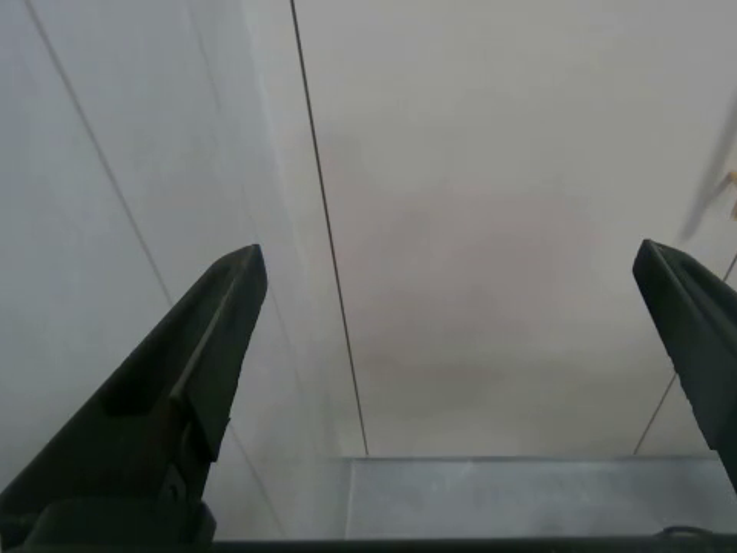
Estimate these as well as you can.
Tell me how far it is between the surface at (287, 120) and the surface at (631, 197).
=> roughly 343 mm
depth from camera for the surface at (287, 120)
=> roughly 456 mm
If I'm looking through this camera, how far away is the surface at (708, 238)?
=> roughly 502 mm
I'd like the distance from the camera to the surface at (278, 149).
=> roughly 474 mm
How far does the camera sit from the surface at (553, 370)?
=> roughly 654 mm
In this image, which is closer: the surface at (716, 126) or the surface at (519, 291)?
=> the surface at (716, 126)
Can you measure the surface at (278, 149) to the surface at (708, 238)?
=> roughly 457 mm
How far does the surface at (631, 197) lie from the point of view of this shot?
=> roughly 479 mm
